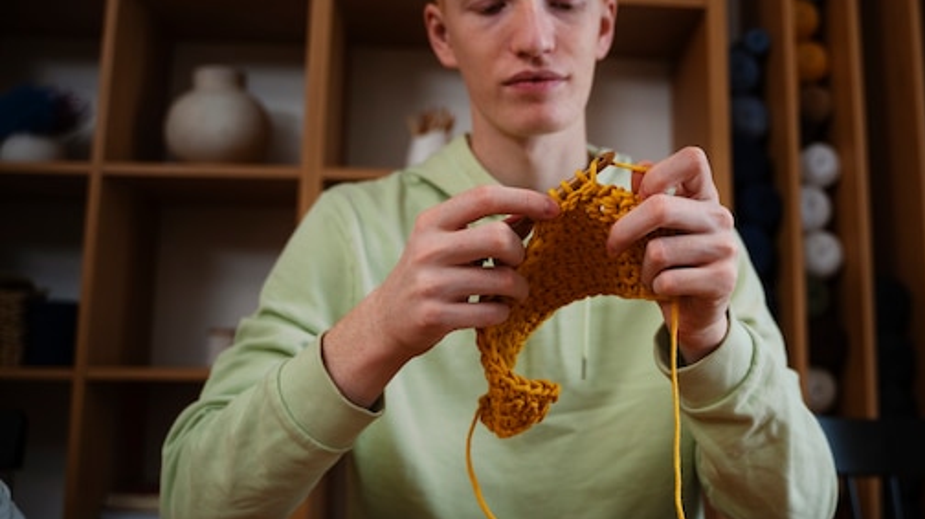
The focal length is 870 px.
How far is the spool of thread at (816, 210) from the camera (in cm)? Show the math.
Edge pixels: (811, 184), (811, 231)
Real size ≈ 10.7 cm
Size in the image = 231 - 184 = 47 px
Distance = focal length × real size / size in the image = 870 × 10.7 / 47 = 198.1 cm
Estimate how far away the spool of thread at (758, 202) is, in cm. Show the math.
Edge pixels: (762, 181), (762, 227)
Real size ≈ 10.2 cm
Size in the image = 227 - 181 = 46 px
Distance = focal length × real size / size in the image = 870 × 10.2 / 46 = 192.9 cm
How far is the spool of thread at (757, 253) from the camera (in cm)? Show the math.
Edge pixels: (745, 224), (768, 275)
Real size ≈ 12.4 cm
Size in the image = √((768 - 745)² + (275 - 224)²) = 56 px
Distance = focal length × real size / size in the image = 870 × 12.4 / 56 = 192.6 cm
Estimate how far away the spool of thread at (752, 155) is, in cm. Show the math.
Edge pixels: (742, 134), (742, 183)
Real size ≈ 11.0 cm
Size in the image = 183 - 134 = 49 px
Distance = focal length × real size / size in the image = 870 × 11.0 / 49 = 195.3 cm
